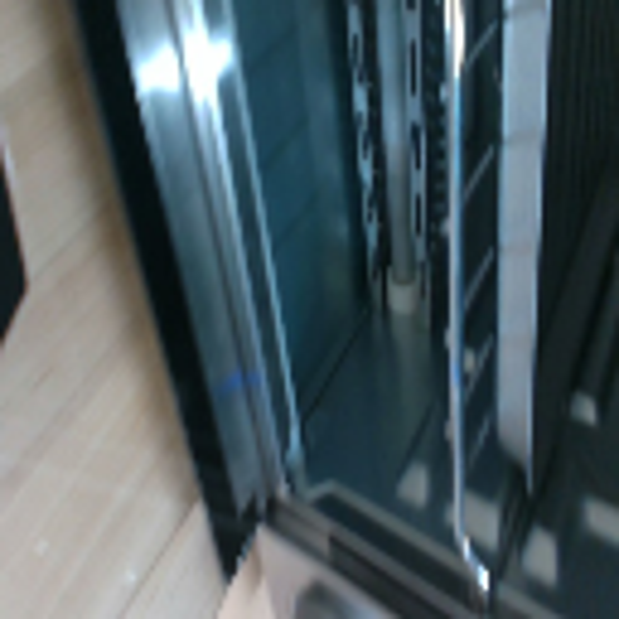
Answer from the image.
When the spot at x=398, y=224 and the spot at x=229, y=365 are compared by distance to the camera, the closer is the spot at x=229, y=365.
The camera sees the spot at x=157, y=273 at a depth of 0.17 meters.
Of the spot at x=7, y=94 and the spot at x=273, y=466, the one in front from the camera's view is the spot at x=7, y=94.
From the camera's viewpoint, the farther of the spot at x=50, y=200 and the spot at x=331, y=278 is the spot at x=331, y=278.
